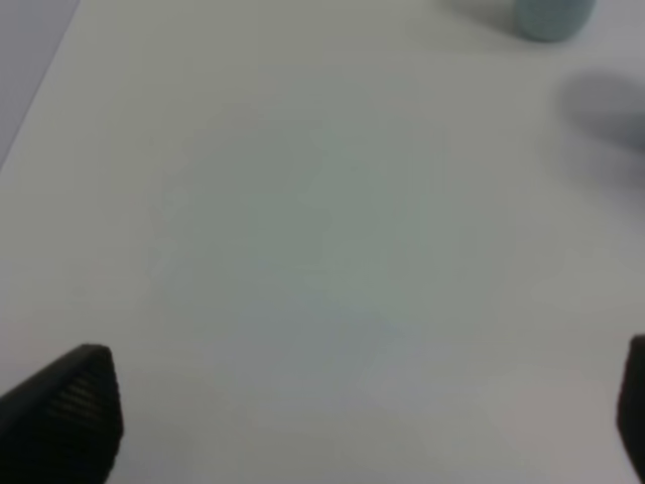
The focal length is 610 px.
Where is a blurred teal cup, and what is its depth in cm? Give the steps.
Pixel: (549, 17)
Edge pixels: (512, 21), (587, 21)
Span in pixels = 587 - 512 = 75 px
Real span ≈ 5.8 cm
Distance = focal length · real span / span in pixels = 610 · 5.8 / 75 = 47.2 cm
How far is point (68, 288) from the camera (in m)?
0.39
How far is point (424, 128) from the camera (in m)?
0.46
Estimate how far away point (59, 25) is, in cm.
56.0
